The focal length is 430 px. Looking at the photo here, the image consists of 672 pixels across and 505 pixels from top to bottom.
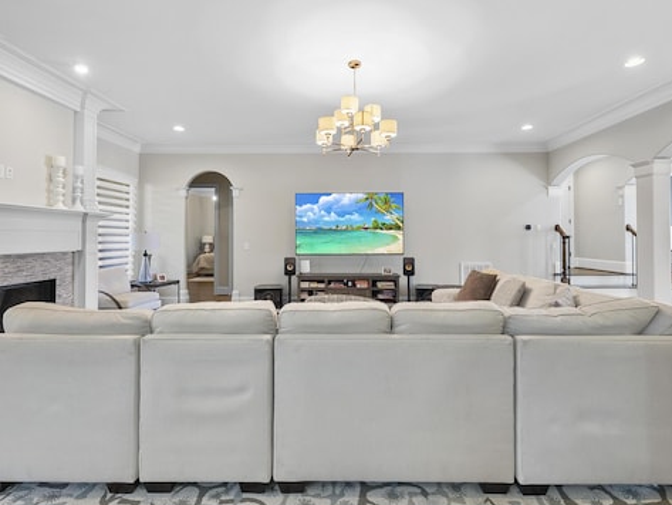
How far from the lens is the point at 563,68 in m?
3.87

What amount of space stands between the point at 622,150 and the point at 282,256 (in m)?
4.99

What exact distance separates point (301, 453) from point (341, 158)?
5601 mm

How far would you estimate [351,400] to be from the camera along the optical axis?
6.41 ft

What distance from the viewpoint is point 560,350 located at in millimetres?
1935

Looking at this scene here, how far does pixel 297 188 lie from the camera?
23.2 ft

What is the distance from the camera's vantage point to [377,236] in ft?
22.3

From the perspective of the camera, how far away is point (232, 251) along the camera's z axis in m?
7.21

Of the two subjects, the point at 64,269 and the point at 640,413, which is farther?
the point at 64,269

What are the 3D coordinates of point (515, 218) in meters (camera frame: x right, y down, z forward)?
(2.98, -0.58, 7.07)

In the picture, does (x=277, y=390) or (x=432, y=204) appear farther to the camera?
(x=432, y=204)

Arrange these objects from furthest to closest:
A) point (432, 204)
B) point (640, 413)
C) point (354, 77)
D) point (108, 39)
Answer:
point (432, 204) > point (354, 77) > point (108, 39) > point (640, 413)

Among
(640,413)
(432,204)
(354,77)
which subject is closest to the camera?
(640,413)

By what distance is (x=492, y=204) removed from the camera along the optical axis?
7.06 m

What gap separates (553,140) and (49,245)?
6.91 meters

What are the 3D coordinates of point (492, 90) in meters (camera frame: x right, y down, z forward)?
(1.66, -1.72, 4.44)

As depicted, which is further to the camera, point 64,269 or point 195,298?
point 195,298

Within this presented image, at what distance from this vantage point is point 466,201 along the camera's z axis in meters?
7.06

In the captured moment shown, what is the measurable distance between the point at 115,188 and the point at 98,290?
2035mm

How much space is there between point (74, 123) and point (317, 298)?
3.20 m

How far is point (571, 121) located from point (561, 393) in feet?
16.1

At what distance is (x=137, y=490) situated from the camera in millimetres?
2049

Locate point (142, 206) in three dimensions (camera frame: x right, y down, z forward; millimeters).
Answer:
(-3193, -763, 7101)
